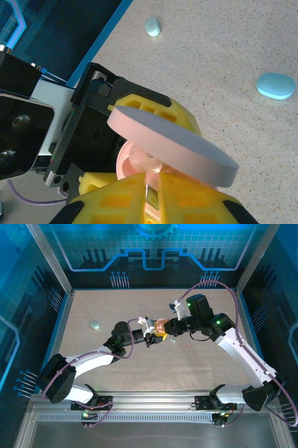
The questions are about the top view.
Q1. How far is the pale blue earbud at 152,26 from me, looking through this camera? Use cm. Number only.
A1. 52.1

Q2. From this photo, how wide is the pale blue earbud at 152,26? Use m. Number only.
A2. 0.043

